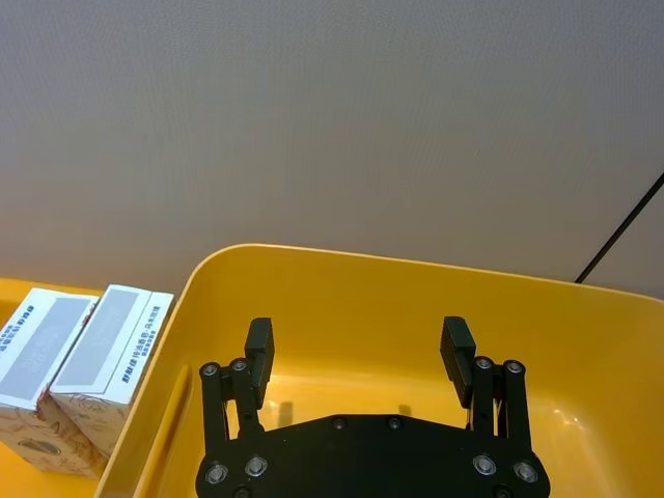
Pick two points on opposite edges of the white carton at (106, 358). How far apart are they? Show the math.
Actual size ≈ 6.9 cm
Edge pixels: (78, 425), (136, 289)
Size in the image = √((136 - 78)² + (425 - 289)²) = 148 px
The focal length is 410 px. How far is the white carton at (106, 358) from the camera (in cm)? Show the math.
Depth = focal length · actual size / size in the image = 410 · 6.9 / 148 = 19.1 cm
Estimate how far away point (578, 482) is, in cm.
27.7
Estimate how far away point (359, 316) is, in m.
0.27
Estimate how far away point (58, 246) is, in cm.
25.2
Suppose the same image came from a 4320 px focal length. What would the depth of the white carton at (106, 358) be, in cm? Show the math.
Depth = focal length · actual size / size in the image = 4320 · 6.9 / 148 = 201.4 cm
